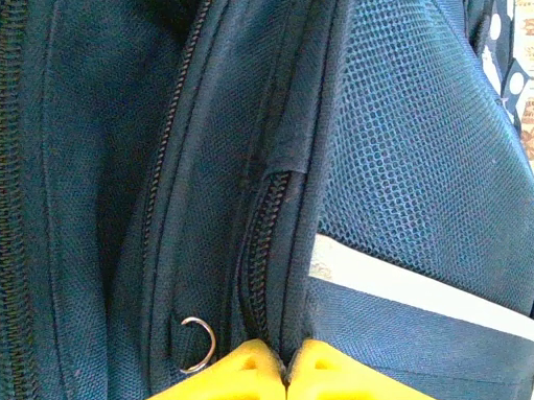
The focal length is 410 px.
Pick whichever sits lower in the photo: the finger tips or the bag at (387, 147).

In the photo, the finger tips appear lower than the bag at (387, 147).

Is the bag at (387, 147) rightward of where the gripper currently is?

Yes

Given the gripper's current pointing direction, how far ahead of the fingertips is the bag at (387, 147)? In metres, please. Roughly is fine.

Along the tool axis, the bag at (387, 147) sits beyond the tool tip by 0.03 m.

